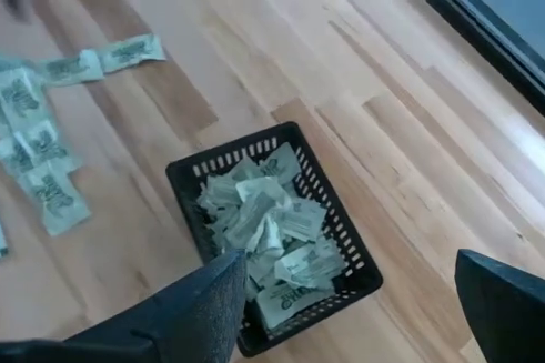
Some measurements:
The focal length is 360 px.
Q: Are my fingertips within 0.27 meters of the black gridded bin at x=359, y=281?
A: yes
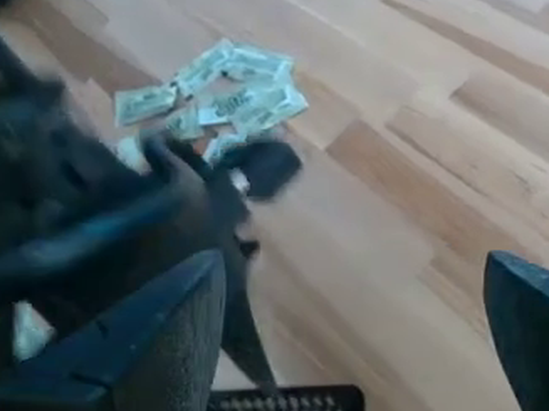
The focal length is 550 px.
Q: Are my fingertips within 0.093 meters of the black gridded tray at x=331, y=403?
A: no
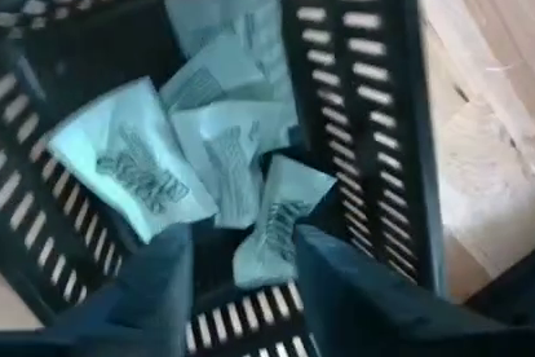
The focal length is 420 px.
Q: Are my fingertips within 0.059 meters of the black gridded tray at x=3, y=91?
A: no
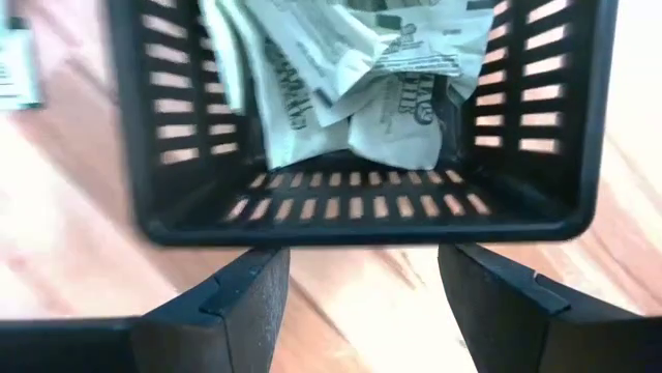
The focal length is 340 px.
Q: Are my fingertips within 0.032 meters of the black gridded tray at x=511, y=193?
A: no
